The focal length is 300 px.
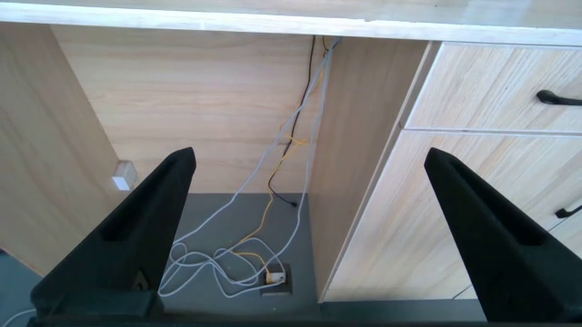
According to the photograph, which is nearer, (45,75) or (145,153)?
(45,75)

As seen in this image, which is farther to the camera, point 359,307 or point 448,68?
point 359,307

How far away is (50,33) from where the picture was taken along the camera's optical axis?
83.5 centimetres

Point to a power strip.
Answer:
(275, 278)

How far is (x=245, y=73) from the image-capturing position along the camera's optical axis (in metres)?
0.943

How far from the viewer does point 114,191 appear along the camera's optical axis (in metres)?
1.157

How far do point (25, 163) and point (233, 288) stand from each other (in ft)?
2.429

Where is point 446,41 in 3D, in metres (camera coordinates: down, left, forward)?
(-0.132, -0.159, 0.314)

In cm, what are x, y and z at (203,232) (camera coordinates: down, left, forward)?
(26.0, 36.4, 126.7)

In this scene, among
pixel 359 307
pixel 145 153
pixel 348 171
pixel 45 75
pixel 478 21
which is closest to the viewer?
pixel 478 21

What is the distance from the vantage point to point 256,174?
4.263 feet

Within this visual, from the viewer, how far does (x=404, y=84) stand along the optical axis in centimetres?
42.1

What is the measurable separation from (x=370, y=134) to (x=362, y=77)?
0.438 ft

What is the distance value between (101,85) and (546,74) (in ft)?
3.582

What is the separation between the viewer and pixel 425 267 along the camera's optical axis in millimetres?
802

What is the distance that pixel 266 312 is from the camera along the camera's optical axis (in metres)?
1.094

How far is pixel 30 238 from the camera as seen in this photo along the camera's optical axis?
796mm

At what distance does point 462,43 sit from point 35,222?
3.343 feet
